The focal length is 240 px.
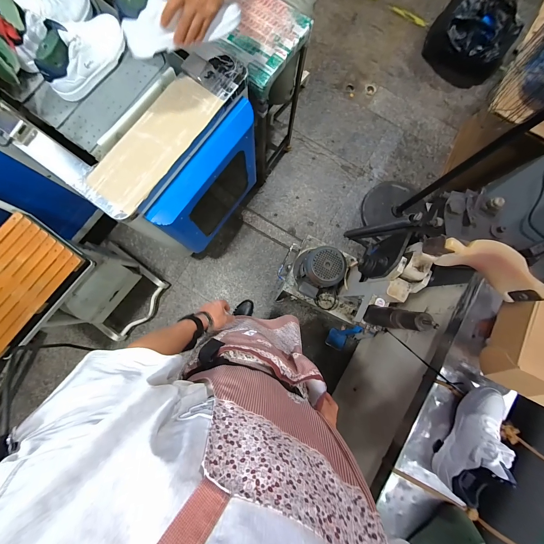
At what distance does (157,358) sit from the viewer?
36.1cm

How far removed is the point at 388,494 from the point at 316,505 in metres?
0.675

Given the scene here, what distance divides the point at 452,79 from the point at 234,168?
1533 millimetres

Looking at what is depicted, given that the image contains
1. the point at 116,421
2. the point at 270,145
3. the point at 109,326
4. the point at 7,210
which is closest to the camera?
the point at 116,421

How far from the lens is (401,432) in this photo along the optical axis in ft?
2.258

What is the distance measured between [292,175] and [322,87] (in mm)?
639

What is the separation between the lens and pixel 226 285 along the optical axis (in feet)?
4.525

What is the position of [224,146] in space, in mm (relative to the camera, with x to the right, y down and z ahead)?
(-154, -404, 776)

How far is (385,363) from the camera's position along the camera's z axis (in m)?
1.054

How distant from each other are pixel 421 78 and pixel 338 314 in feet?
5.501

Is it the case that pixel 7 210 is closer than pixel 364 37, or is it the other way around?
pixel 7 210

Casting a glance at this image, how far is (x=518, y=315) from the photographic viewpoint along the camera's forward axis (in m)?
0.546

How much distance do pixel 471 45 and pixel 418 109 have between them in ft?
1.198

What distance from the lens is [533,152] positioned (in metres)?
0.989

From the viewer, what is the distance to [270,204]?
4.752ft

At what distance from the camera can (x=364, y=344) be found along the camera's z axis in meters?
1.290

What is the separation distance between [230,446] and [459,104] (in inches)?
87.83

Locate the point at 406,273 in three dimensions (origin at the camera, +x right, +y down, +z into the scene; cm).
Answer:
(36.9, 0.3, 66.2)

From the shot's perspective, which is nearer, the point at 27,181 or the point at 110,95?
the point at 110,95

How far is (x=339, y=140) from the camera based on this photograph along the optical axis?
1506mm

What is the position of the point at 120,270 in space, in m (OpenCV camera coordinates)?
(-0.712, -0.008, 1.130)

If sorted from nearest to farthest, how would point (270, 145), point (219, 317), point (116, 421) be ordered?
point (116, 421) < point (219, 317) < point (270, 145)

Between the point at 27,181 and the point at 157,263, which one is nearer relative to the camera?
the point at 27,181
